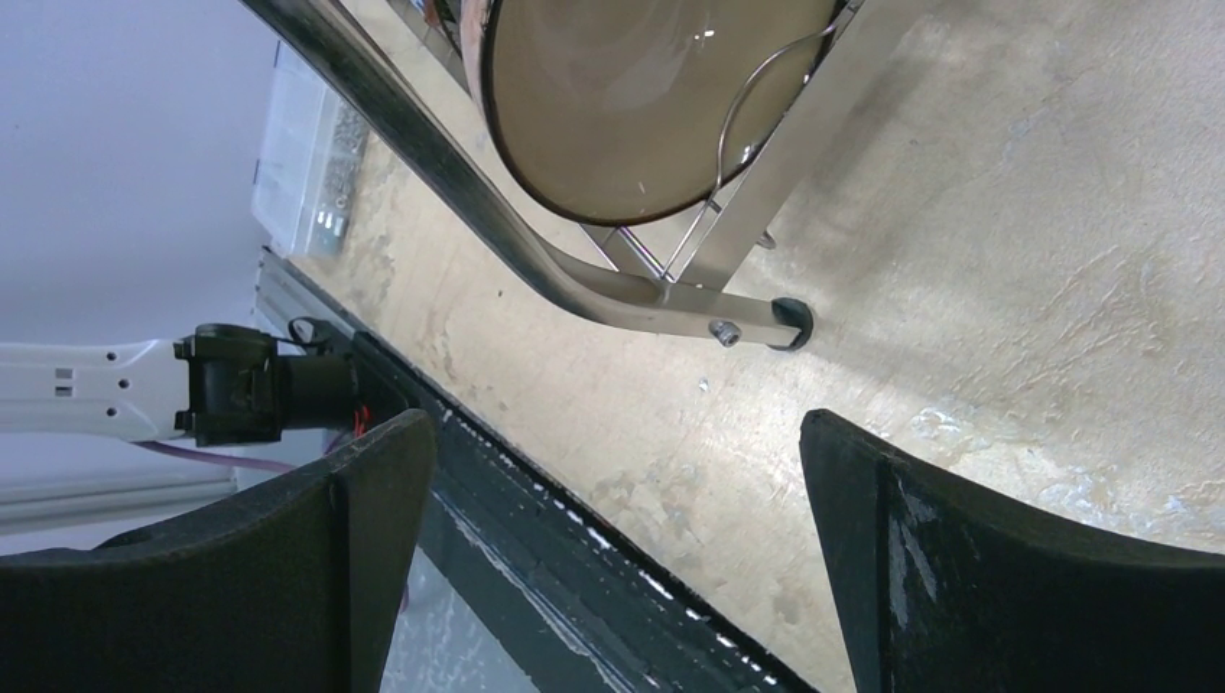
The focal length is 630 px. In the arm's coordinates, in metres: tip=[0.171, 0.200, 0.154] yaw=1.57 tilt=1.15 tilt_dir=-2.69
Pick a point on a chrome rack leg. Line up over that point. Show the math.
Chrome rack leg: pixel (645, 303)
Going straight down, the gripper lands at: (870, 410)
Error right in the picture ≈ -0.022 m
Error up in the picture ≈ 0.033 m
Picture right, in the arm's axes = (cos(yaw), sin(yaw)) = (cos(1.57), sin(1.57)) = (0.001, 1.000)
Picture up, in the arm's axes = (-sin(yaw), cos(yaw)) = (-1.000, 0.001)
Move = error right × picture right + error up × picture up = -0.022 × (0.001, 1.000) + 0.033 × (-1.000, 0.001) = (-0.033, -0.022) m
Goal = tip + move = (0.171, 0.200) + (-0.033, -0.022) = (0.138, 0.178) m
Length of the move = √((-0.033)² + (-0.022)²) = 0.040 m
Already lined up (within 0.02 m)? 0.040 ≥ 0.02, so no
